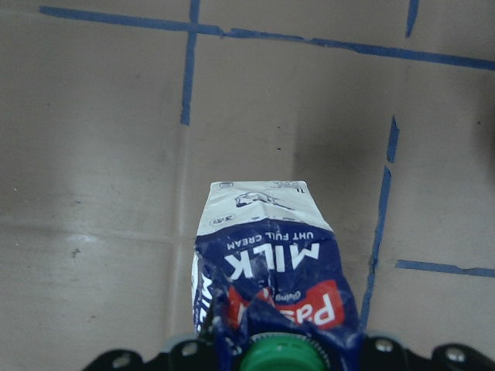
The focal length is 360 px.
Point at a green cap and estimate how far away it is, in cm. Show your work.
Pixel: (279, 352)
Endpoints: (247, 352), (318, 352)
Apparent size = 318 - 247 = 71 px
Physical size: about 2.3 cm
Depth = focal length * physical size / apparent size = 360 * 2.3 / 71 = 11.7 cm
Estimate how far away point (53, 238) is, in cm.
41.7
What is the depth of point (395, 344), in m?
0.11
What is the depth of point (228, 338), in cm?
11.3
